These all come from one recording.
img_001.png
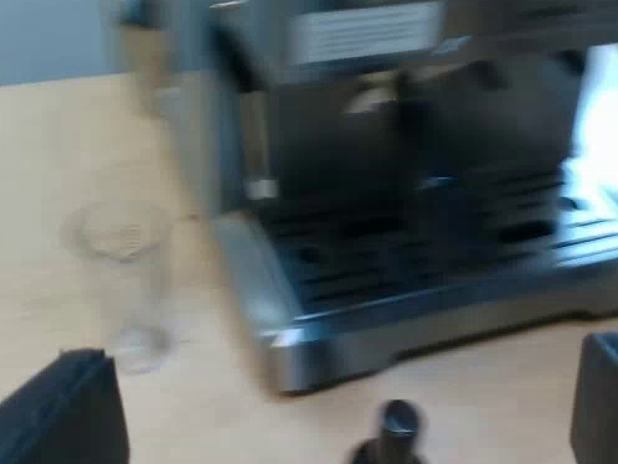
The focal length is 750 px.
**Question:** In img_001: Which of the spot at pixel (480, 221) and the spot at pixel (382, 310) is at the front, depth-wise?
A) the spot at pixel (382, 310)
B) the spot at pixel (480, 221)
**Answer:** A) the spot at pixel (382, 310)

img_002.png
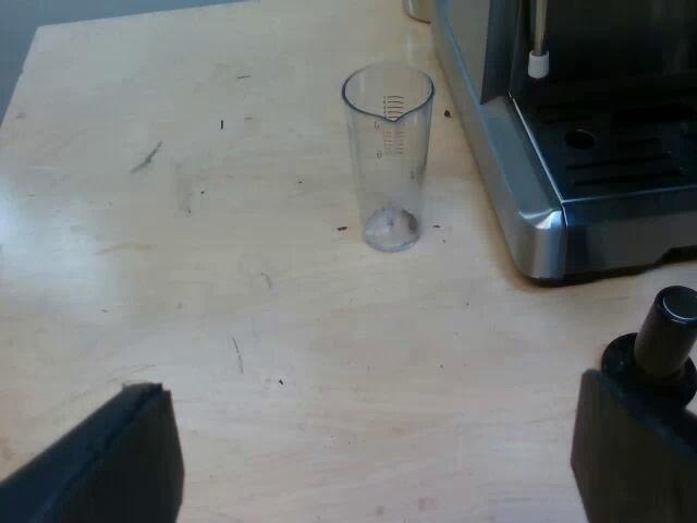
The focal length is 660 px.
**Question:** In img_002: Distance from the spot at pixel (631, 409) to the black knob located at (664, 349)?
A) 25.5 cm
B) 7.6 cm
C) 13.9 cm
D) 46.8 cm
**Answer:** A) 25.5 cm

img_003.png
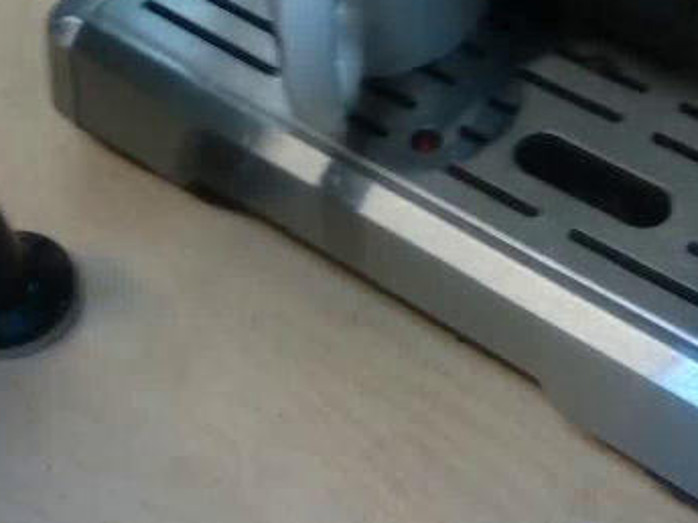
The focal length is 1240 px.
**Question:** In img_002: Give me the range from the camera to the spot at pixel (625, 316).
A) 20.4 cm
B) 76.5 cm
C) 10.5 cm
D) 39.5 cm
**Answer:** D) 39.5 cm

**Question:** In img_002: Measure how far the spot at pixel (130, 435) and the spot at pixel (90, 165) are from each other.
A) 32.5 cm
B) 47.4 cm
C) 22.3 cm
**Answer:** B) 47.4 cm

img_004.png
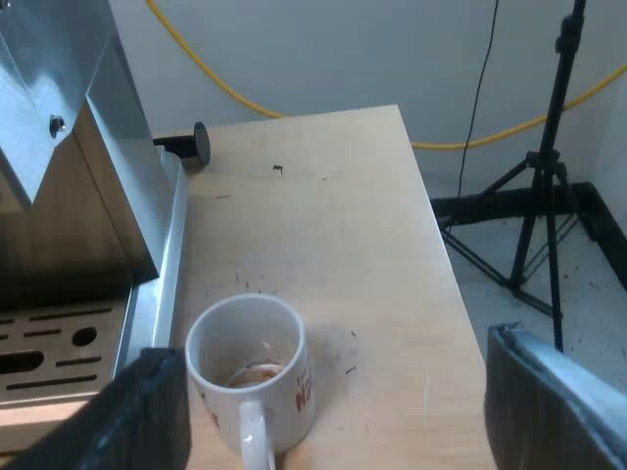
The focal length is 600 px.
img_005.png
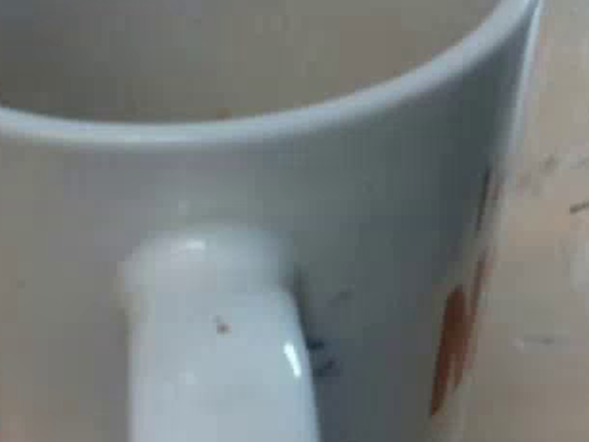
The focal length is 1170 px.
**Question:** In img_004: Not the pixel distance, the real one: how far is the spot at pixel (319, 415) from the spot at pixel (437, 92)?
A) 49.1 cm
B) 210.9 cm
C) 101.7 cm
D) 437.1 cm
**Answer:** C) 101.7 cm

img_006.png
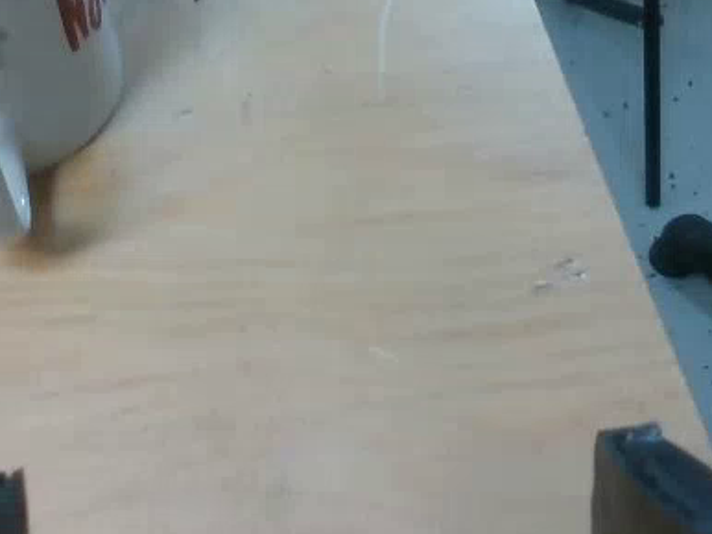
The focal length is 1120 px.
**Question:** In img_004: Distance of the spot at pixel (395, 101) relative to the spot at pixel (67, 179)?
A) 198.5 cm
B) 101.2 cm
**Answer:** B) 101.2 cm

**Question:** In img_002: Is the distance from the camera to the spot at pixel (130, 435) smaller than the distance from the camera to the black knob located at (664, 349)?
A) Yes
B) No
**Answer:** A) Yes

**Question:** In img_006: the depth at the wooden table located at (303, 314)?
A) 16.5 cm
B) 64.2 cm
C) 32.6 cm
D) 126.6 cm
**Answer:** C) 32.6 cm

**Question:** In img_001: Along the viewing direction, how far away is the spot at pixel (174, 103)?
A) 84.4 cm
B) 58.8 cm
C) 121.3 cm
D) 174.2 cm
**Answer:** B) 58.8 cm

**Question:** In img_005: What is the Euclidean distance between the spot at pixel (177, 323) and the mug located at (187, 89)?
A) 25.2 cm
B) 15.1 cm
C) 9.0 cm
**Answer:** C) 9.0 cm

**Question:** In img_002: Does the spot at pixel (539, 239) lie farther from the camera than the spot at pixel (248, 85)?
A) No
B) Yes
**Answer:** A) No

